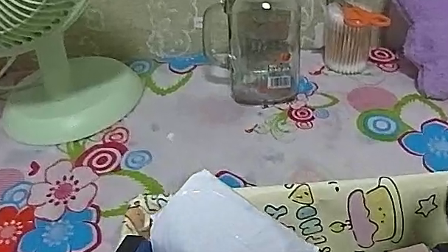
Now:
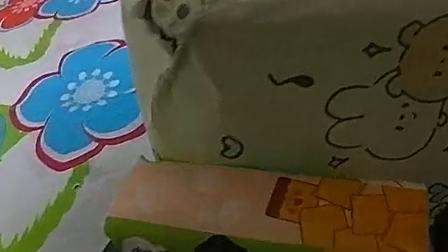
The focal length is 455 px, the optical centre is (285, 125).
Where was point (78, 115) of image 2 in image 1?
out of view
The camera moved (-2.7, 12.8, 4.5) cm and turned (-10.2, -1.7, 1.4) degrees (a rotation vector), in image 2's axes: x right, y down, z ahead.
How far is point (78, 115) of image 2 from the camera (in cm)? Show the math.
Match in image 1: out of view, so can't triangulate
Estimated depth ≈ 20.0 cm
